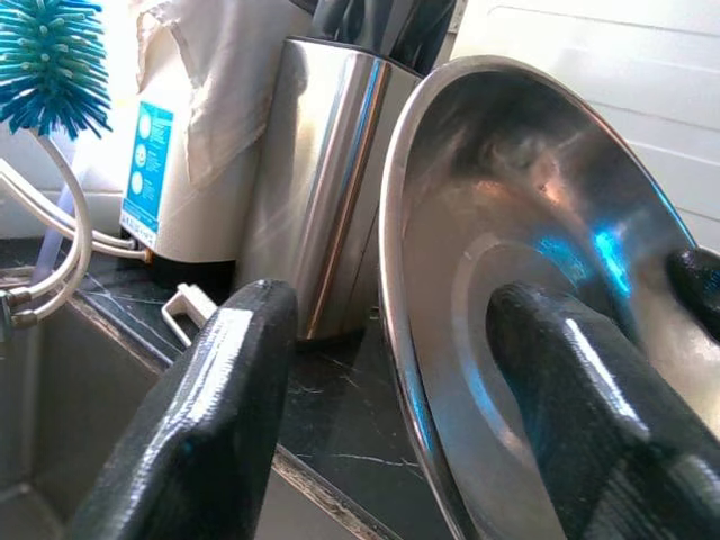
How far does the point at (432,78) lie from the point of view of this shot? Answer: 120 mm
quick q: the point at (405,381) under 44 mm from the cam? Answer: nope
Determine the distance from the point at (432,78) to the point at (587,42). Answer: 488 mm
